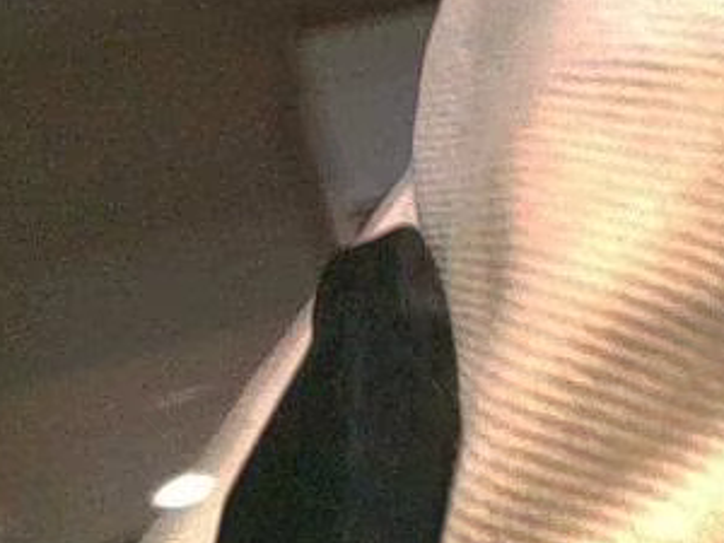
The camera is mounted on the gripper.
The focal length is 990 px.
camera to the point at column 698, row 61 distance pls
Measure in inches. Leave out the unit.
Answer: 2.4
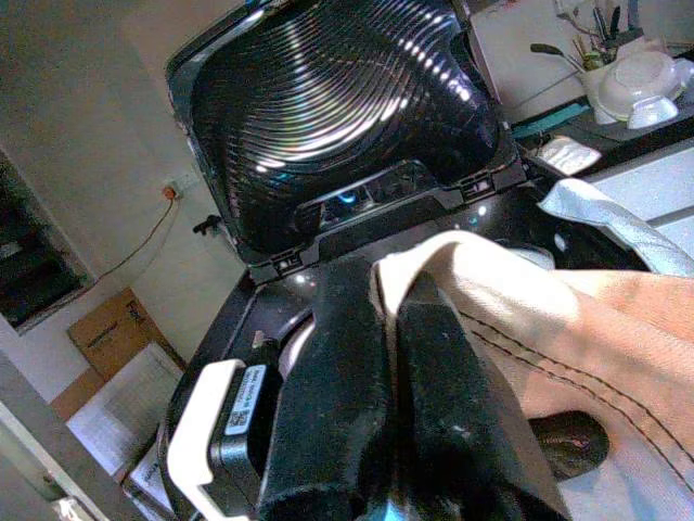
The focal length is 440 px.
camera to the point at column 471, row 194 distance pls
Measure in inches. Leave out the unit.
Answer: 24.8
